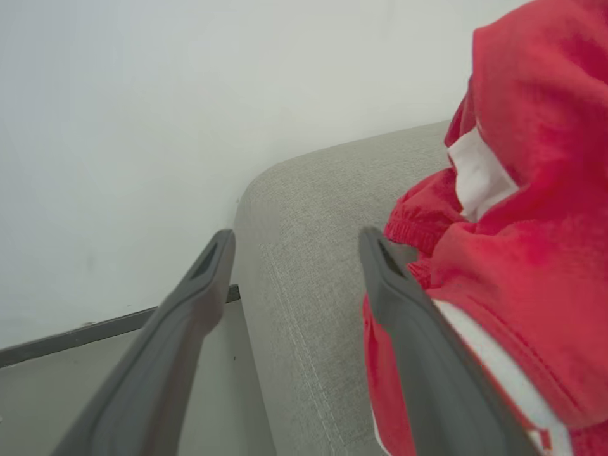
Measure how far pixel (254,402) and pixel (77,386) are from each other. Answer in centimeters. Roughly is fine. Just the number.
31

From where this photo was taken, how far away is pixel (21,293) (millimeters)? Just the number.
467

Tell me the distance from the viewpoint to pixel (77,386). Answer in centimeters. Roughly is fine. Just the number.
51

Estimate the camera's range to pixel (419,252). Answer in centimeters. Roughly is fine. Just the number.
21

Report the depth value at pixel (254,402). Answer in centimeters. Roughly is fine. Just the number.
49

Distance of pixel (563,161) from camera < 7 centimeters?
no

